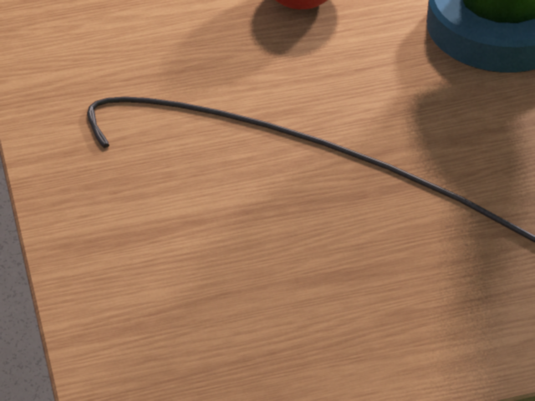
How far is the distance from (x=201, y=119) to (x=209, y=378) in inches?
10.85

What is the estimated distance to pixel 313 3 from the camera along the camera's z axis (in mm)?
1296

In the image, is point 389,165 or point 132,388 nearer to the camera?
point 132,388

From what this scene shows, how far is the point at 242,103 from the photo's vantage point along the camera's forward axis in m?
1.23

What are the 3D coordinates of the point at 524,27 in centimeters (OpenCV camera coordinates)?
(21.9, -14.8, 124.5)

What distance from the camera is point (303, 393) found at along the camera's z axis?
1004 millimetres

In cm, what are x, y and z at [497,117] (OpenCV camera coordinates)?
(19.1, -6.9, 121.3)

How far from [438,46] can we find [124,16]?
0.28 meters

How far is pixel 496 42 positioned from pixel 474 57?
25 mm

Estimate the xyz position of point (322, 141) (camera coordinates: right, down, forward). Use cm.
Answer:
(4.4, -4.8, 118.5)

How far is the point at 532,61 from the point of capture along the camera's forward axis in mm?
1245

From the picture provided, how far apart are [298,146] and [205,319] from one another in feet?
0.66

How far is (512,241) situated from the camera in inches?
43.64

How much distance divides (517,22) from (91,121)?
37.2 centimetres

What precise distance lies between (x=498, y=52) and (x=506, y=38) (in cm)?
1.3

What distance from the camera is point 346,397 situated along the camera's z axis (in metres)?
1.00

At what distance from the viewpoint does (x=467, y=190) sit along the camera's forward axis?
115.0cm

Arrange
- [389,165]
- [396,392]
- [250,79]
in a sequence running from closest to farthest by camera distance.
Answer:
1. [396,392]
2. [389,165]
3. [250,79]

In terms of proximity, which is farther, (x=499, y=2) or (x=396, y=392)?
(x=499, y=2)

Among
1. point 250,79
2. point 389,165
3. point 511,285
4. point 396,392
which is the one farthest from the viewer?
point 250,79

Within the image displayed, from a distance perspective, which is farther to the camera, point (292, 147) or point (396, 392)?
point (292, 147)

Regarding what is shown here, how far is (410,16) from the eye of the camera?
4.311ft

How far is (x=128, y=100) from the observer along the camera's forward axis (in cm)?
122.4
